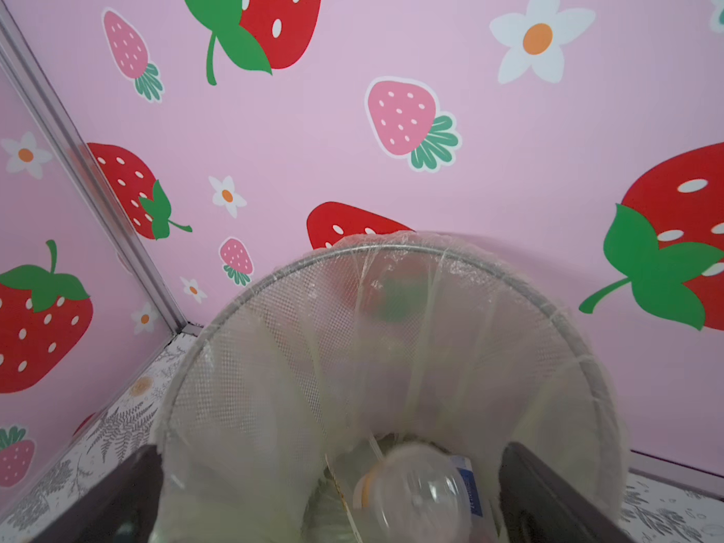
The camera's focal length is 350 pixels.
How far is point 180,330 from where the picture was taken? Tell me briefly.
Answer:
About 73.6 cm.
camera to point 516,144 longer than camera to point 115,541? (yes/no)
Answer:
yes
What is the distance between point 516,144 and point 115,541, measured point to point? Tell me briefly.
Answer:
Estimated: 34.0 cm.
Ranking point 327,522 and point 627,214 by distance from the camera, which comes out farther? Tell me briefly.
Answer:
Probably point 327,522.
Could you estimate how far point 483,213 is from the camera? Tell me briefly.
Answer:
Roughly 35.6 cm.
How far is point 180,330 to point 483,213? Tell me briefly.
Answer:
66.9 cm or so.
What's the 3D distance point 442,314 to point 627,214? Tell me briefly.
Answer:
approx 16.9 cm
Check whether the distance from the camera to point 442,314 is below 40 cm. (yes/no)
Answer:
yes
